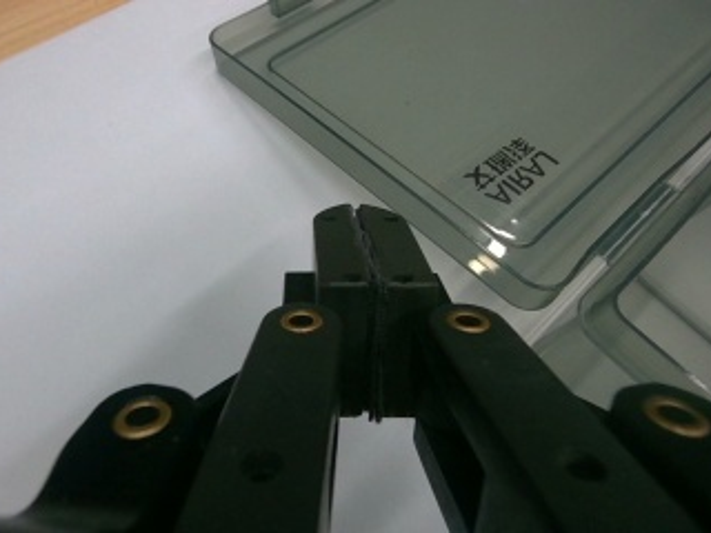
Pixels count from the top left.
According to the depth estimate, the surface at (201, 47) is 17.1 cm from the camera.
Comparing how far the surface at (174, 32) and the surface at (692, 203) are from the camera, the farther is the surface at (174, 32).
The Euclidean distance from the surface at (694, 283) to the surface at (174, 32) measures 18.6 cm.
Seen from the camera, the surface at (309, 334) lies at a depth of 7.4 cm.
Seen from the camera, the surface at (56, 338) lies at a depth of 12.1 cm.
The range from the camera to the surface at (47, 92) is 15.3 cm.
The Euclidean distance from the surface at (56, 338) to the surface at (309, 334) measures 8.6 cm.
